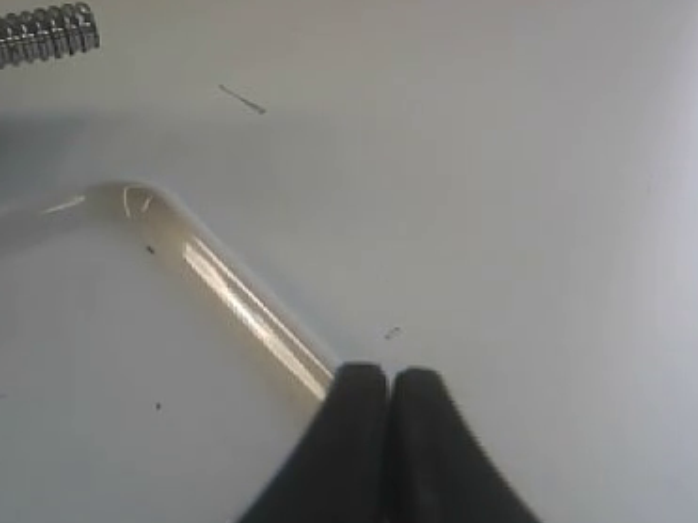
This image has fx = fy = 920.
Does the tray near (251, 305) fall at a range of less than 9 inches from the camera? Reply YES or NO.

NO

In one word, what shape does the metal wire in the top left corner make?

Coil

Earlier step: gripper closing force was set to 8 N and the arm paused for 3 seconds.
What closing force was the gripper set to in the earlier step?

8 N

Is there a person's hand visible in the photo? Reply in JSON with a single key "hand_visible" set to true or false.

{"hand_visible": false}

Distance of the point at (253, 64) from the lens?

From the viewpoint of this photo, the point at (253, 64) is 21.1 inches away.

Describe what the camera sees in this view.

Two dark gripper fingers reach up from the bottom edge over a pale, mostly bare surface. On the left is a smooth, light-coloured tray-like shape with a rounded corner and a shiny edge, and part of a metal coil shows in the top left corner. A few small dark marks are scattered about.

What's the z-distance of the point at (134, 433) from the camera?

Seen from the camera, the point at (134, 433) lies at a depth of 13.0 inches.

